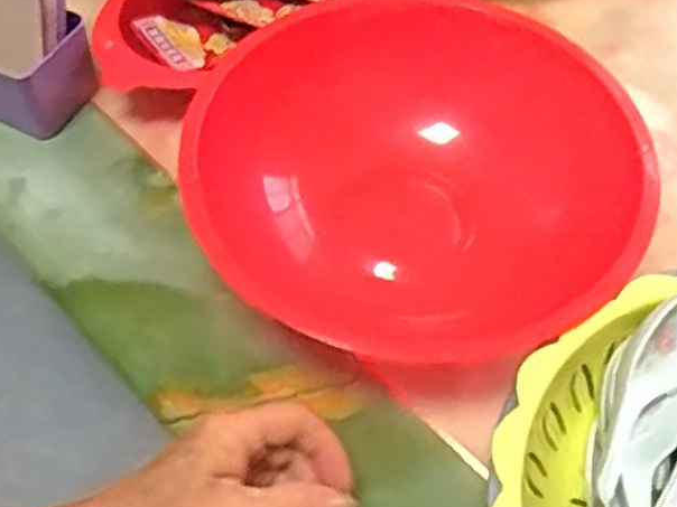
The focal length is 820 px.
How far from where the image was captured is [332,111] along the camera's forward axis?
1.651 ft

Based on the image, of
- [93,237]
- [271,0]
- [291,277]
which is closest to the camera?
[291,277]

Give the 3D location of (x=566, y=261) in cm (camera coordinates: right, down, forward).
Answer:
(11.5, 0.4, 41.8)

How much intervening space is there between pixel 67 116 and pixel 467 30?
270mm

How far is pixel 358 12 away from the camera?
49.1cm

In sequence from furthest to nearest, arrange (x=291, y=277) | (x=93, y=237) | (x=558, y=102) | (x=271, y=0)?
(x=271, y=0)
(x=93, y=237)
(x=558, y=102)
(x=291, y=277)

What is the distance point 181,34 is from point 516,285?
28.9 cm

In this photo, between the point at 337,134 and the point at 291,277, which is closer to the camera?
the point at 291,277

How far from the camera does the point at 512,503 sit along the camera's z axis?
34.8cm

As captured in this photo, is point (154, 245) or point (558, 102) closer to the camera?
point (558, 102)

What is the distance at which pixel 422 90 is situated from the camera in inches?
19.68

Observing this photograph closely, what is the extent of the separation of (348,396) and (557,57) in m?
0.217

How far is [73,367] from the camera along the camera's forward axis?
3.403ft

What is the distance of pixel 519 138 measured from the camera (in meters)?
0.467

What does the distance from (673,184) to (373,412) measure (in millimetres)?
249

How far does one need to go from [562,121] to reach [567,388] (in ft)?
0.473

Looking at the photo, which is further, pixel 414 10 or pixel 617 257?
pixel 414 10

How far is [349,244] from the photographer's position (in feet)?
1.676

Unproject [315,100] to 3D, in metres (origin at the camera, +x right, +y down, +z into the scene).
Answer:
(-0.014, -0.095, 0.499)

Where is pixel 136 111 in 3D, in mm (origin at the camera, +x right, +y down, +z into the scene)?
(-140, -99, 556)

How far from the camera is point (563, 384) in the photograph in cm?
40.0

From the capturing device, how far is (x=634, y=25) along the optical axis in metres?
0.618

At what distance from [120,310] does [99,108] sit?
0.162m
